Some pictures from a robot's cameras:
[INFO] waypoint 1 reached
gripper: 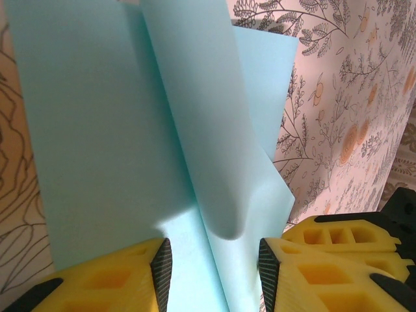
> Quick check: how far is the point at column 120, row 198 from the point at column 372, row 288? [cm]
A straight line from the point at column 120, row 198 to the point at column 372, row 288 would be 6.8 cm long.
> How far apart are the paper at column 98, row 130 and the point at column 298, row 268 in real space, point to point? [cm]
The paper at column 98, row 130 and the point at column 298, row 268 sit about 6.5 cm from each other.
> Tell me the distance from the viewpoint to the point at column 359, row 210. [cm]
In this image, the depth of the point at column 359, row 210 is roughly 38.7 cm.
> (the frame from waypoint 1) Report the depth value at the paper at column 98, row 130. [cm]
The paper at column 98, row 130 is at a depth of 6.4 cm.
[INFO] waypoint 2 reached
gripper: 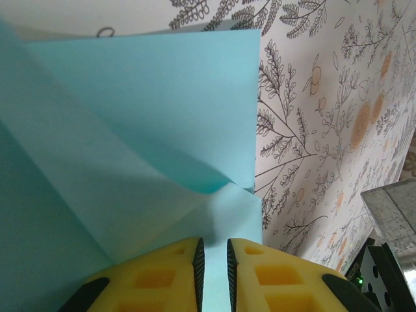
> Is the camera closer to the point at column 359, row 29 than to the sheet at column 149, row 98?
No.
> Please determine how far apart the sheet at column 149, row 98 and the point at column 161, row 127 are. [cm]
A straight line from the sheet at column 149, row 98 to the point at column 161, row 127 would be 0.9 cm long.
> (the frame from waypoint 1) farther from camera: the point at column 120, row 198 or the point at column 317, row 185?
Ranking the point at column 120, row 198 and the point at column 317, row 185 by depth, the farther comes out as the point at column 317, row 185.
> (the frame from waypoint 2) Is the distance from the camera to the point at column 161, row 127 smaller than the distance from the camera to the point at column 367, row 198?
Yes.
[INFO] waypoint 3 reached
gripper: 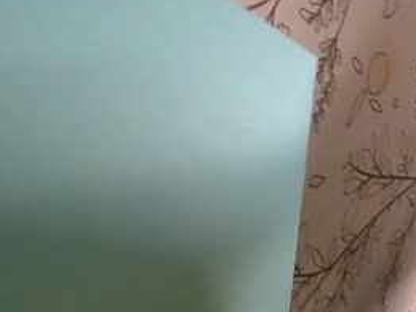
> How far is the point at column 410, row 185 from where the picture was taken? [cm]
The image puts the point at column 410, row 185 at a depth of 15.4 cm.
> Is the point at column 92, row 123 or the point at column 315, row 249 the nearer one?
In the comparison between the point at column 92, row 123 and the point at column 315, row 249, the closer to the camera is the point at column 92, row 123.
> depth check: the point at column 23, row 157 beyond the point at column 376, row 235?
No.
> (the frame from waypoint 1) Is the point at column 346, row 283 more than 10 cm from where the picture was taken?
No.
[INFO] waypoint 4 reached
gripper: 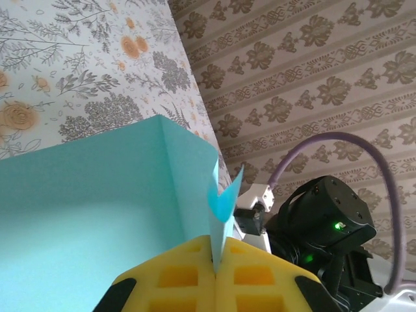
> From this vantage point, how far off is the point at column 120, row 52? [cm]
The image puts the point at column 120, row 52 at a depth of 41.2 cm.
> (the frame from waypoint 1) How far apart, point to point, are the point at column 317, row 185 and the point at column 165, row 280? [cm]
The straight-line distance between the point at column 317, row 185 and the point at column 165, row 280 is 15.6 cm.
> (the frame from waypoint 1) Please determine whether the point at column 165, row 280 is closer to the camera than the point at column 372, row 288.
No.
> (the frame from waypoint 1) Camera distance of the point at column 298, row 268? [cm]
The camera's distance to the point at column 298, row 268 comes out to 6.9 cm.
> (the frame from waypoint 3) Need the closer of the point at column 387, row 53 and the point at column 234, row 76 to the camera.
In the depth comparison of the point at column 387, row 53 and the point at column 234, row 76, the closer one is the point at column 234, row 76.
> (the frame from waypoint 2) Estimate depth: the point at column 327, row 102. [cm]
The point at column 327, row 102 appears at a camera distance of 14.3 cm.
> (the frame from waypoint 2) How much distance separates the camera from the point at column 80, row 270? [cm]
Measured from the camera, the point at column 80, row 270 is 6.3 cm away.
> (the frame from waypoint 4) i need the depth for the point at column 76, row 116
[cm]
Measured from the camera, the point at column 76, row 116 is 31.1 cm away.
